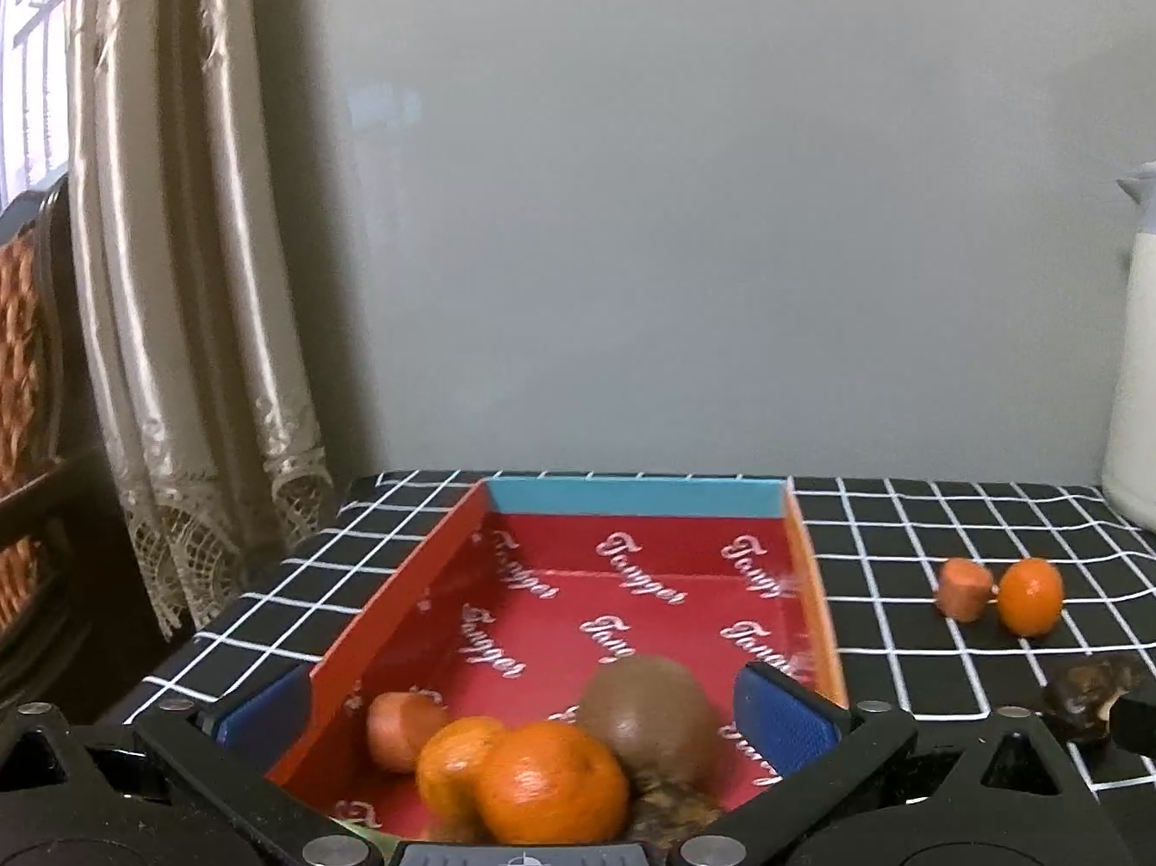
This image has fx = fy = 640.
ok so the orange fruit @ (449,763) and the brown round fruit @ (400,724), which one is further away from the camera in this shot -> the brown round fruit
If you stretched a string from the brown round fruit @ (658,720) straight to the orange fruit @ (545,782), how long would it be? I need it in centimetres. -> about 4.9 cm
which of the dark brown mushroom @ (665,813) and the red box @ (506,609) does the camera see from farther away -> the red box
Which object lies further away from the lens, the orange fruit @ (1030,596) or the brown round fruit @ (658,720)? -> the orange fruit
